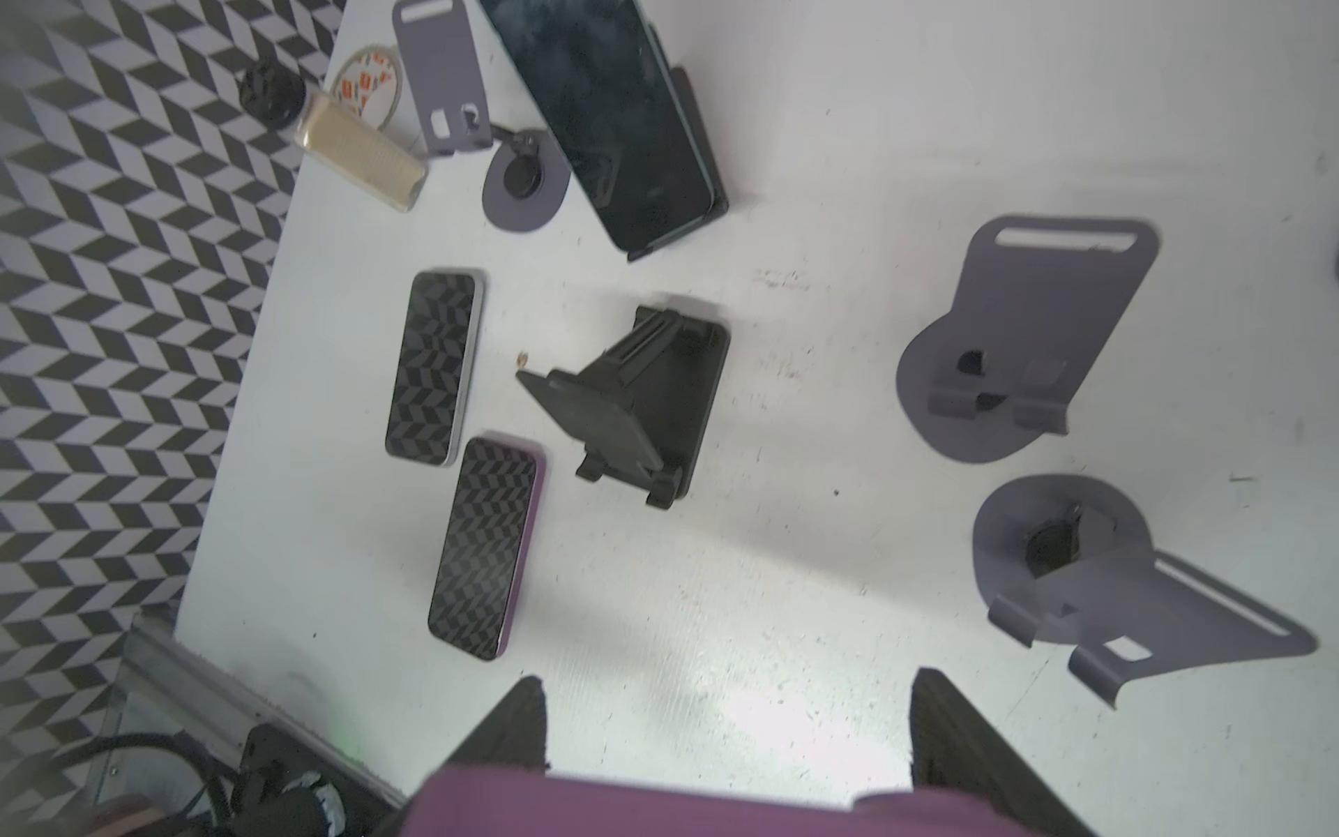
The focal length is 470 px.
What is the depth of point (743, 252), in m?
0.318
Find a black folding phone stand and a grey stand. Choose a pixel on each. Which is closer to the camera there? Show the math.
Black folding phone stand: pixel (662, 390), depth ≈ 31.8 cm
Grey stand: pixel (992, 370), depth ≈ 20.5 cm
Comparison: 20.5 < 31.8
Closer: grey stand
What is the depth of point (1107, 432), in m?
0.249
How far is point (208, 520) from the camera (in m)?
0.455
